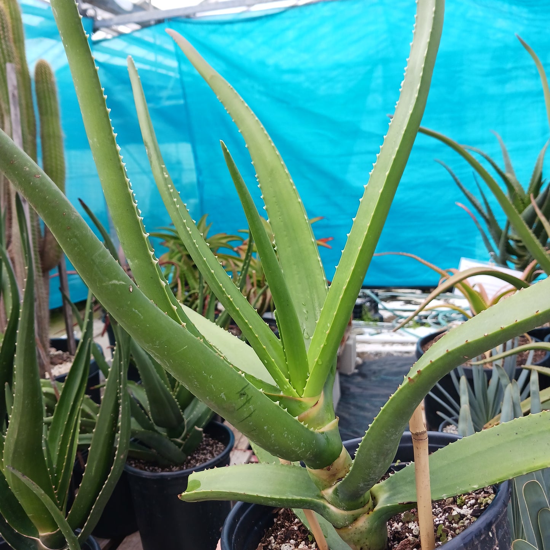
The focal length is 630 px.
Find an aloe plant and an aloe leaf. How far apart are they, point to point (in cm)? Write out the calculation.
Aloe plant: at (152, 399), depth ≈ 112.3 cm
Aloe leaf: at (203, 249), depth ≈ 75.4 cm
Difference across the image ≈ 28.3 cm
Depth difference = 112.3 - 75.4 = 36.9 cm
Straight-line distance = √(difference across the image² + depth difference²) = √(28.3² + 36.9²) = 46.5 cm
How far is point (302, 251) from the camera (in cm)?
79.4
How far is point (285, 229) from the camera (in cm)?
79.4
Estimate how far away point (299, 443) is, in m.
0.67
